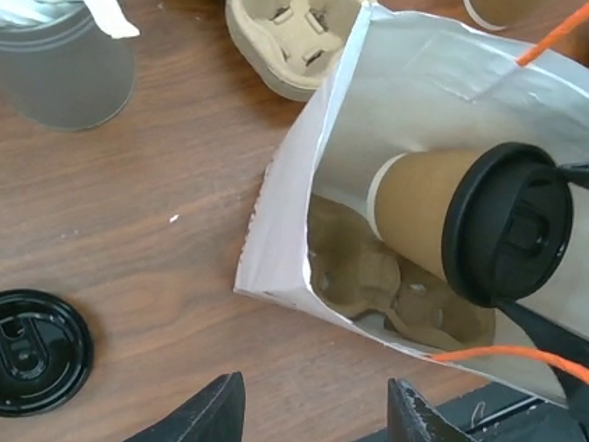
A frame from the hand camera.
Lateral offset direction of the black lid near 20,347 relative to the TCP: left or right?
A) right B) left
B
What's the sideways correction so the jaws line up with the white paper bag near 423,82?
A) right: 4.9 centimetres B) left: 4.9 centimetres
A
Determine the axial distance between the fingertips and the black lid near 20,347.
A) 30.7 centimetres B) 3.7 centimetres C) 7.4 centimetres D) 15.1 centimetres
D
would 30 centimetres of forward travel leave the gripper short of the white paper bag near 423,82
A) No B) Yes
A
